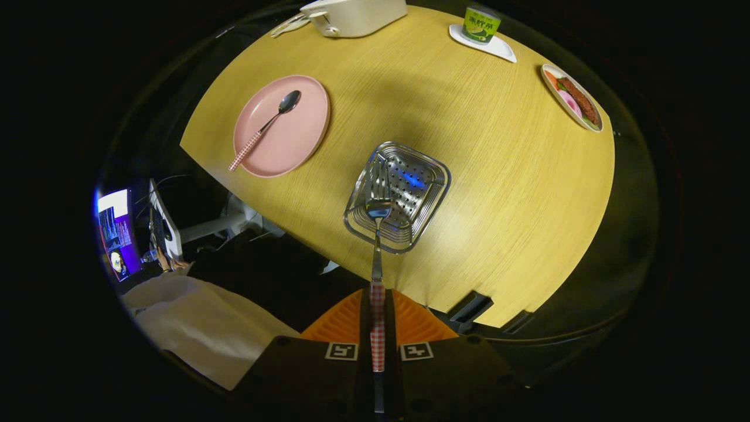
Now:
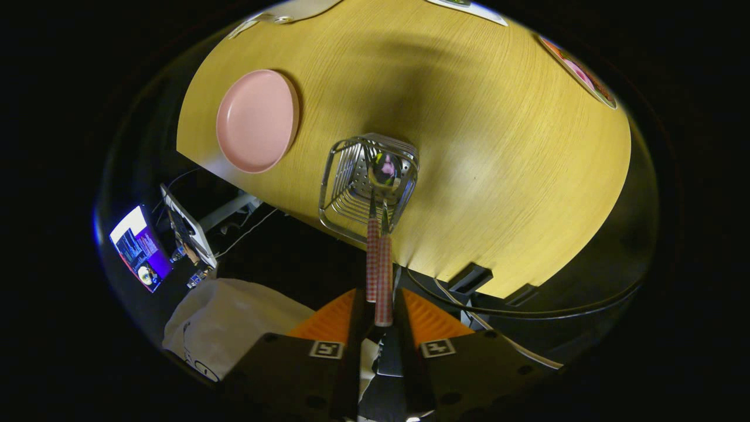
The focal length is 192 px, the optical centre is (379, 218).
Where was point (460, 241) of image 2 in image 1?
[463, 268]
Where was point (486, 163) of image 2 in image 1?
[490, 190]
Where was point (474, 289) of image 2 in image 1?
[473, 318]
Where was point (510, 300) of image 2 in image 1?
[506, 328]
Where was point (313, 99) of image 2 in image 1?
[344, 113]
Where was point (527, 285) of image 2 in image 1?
[523, 311]
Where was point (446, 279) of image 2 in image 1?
[446, 309]
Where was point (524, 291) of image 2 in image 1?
[520, 317]
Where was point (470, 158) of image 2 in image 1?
[477, 185]
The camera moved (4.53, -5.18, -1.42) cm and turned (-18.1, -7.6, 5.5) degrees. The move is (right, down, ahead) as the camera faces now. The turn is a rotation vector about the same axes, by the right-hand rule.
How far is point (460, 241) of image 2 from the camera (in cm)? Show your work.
Match in image 1: (463, 268)
Lens distortion: too large to triangulate
Depth by eye ~ 27.5 cm
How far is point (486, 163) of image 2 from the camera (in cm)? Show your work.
Match in image 1: (490, 190)
Lens distortion: too large to triangulate
Depth by eye ~ 20.2 cm
